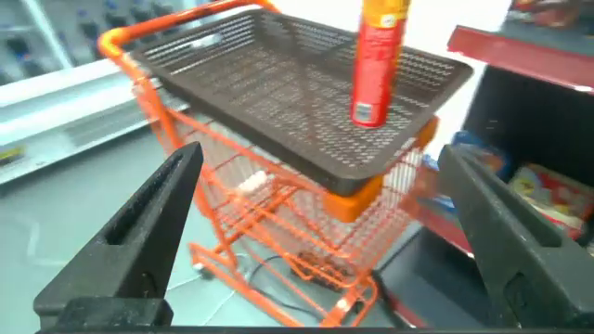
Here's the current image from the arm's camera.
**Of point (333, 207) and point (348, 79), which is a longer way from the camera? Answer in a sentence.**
That's point (348, 79).

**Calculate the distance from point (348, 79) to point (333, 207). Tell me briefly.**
About 314 mm apart.

